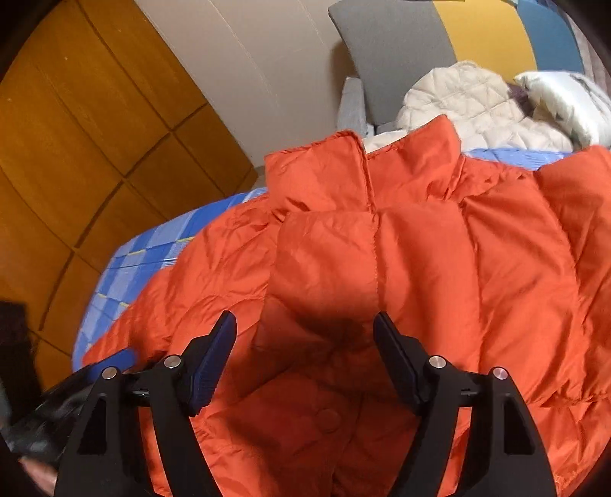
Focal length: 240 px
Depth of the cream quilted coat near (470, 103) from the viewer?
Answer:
43.4 cm
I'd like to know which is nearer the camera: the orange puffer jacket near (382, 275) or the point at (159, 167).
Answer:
the orange puffer jacket near (382, 275)
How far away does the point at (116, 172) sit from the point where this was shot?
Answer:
74.8 cm
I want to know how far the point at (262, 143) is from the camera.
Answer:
140.0 cm
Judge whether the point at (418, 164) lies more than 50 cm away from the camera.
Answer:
no
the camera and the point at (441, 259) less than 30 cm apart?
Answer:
yes
